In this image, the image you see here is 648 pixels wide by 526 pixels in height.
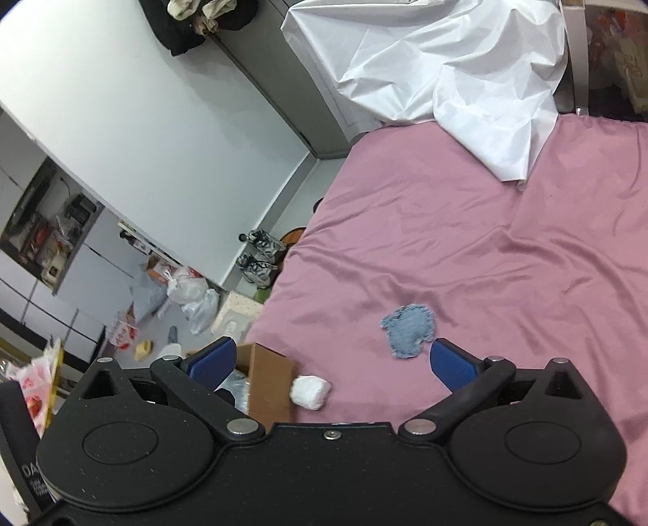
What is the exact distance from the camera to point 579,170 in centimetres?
28.4

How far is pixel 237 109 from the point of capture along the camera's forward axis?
127.6cm

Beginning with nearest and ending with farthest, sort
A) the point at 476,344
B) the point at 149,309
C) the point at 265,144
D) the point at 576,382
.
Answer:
1. the point at 576,382
2. the point at 476,344
3. the point at 265,144
4. the point at 149,309

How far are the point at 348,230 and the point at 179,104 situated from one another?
112.1 centimetres

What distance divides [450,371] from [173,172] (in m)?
1.338

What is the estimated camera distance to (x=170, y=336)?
1.529 m

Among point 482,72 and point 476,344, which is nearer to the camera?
point 476,344

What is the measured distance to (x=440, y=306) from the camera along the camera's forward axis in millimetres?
321

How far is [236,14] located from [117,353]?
242.4 centimetres

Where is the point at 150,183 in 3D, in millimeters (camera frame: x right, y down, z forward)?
(-764, -350, 1072)

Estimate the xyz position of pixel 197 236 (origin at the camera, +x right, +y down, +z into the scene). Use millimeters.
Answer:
(-611, -139, 1277)

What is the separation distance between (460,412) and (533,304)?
264 millimetres

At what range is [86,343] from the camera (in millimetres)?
2080

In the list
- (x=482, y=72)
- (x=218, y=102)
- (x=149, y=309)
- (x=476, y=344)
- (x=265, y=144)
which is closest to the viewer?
(x=476, y=344)

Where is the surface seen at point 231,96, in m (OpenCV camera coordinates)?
(-0.484, -0.818, 1.235)

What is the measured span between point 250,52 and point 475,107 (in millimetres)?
1156

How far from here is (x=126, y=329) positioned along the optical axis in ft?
5.908

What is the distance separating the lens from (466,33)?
44.2 centimetres

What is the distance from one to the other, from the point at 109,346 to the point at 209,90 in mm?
2275

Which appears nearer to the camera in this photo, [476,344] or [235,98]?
[476,344]

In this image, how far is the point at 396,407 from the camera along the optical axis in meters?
0.296

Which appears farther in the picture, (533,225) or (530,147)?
(530,147)

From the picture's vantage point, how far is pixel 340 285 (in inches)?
16.98
